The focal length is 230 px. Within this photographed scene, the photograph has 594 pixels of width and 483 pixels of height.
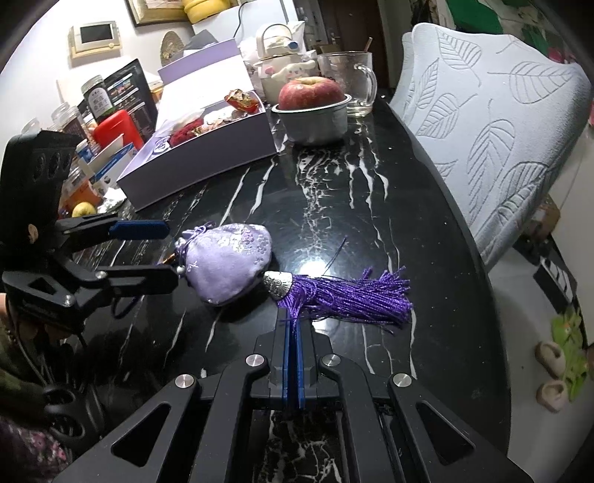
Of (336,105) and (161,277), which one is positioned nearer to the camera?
(161,277)

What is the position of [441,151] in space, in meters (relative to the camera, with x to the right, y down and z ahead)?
(0.260, -0.177, 0.307)

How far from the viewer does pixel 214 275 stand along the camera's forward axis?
0.442 feet

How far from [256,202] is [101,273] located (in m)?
0.150

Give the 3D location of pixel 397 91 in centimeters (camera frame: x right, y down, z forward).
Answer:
(43.7, -67.0, 70.0)

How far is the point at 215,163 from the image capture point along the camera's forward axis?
260mm

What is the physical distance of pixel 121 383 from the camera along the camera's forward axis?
12.0 centimetres

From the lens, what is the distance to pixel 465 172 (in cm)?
25.4

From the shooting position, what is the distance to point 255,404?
6.5cm

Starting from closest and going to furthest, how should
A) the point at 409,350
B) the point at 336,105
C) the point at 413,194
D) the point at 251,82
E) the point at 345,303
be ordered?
the point at 409,350 < the point at 345,303 < the point at 413,194 < the point at 336,105 < the point at 251,82

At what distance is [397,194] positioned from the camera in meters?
0.180

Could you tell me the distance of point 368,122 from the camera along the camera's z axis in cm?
28.7

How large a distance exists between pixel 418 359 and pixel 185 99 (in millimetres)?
580

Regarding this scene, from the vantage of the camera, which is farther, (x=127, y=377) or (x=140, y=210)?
(x=140, y=210)

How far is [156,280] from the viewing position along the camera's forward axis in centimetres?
11.9

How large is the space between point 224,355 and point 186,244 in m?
0.079

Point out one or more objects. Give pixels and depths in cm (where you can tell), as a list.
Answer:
- purple tassel (349, 297): 12.8 cm
- silver cap (278, 284): 13.6 cm
- glass mug (349, 84)

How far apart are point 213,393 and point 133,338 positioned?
0.435 ft
